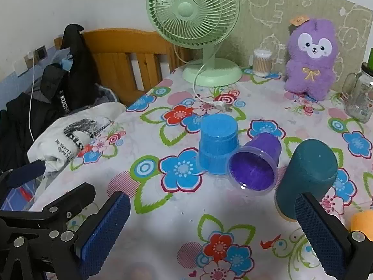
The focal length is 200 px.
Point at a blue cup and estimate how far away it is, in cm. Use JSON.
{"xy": [216, 141], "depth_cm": 26.7}
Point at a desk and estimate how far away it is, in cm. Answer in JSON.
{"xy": [246, 238], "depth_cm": 23.6}
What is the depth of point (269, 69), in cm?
55.5
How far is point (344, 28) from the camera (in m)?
0.40
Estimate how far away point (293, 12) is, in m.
0.44
